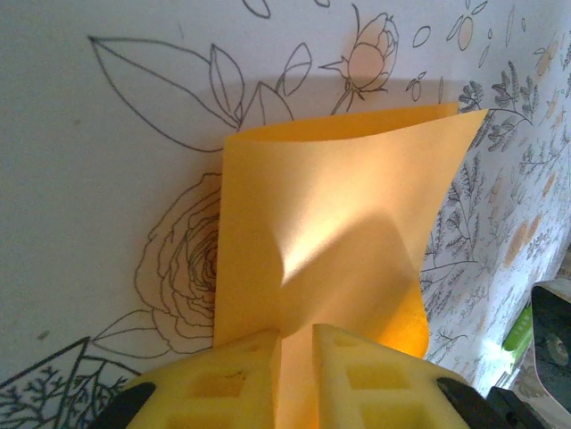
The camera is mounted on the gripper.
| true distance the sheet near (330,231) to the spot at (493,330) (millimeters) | 314 |
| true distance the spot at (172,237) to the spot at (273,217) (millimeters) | 21 |
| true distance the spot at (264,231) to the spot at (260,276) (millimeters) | 11 |
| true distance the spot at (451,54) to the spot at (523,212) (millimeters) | 183 |
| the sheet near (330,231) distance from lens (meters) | 0.089 |
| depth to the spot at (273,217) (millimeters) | 74 |
